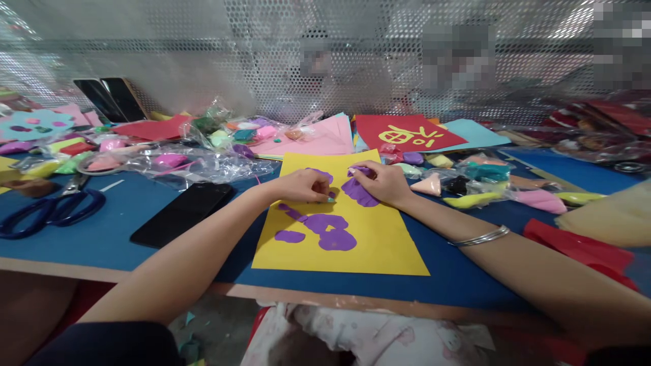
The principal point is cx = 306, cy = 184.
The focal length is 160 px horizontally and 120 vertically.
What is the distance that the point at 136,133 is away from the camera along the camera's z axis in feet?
1.54

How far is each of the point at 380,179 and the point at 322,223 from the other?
0.13 meters

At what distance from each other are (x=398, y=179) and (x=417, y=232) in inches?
4.18

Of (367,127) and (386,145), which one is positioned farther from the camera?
(367,127)

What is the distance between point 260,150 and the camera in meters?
0.42

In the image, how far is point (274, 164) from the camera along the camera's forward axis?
0.36 m

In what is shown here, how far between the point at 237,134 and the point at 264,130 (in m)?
0.07

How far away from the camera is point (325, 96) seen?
576 millimetres

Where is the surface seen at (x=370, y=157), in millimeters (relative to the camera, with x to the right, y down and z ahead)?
(138, -79, 350)

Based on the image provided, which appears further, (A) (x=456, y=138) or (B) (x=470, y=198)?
(A) (x=456, y=138)

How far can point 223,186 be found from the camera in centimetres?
30.8

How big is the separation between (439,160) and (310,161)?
11.32 inches

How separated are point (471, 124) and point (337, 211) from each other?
0.49 meters

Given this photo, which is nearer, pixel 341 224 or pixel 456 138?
pixel 341 224

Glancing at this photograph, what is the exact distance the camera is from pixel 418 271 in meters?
0.19

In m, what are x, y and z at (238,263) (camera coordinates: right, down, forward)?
(-0.086, 0.130, 0.203)

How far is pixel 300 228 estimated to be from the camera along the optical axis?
0.24 metres

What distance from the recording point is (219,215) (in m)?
0.19

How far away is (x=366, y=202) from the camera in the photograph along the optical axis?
282mm

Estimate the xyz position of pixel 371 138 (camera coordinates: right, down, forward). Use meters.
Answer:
(0.177, -0.168, 0.445)

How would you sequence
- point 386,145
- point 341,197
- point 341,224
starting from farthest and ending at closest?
point 386,145 > point 341,197 > point 341,224

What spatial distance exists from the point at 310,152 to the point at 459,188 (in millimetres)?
308

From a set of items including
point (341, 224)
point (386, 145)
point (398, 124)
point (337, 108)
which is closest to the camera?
point (341, 224)
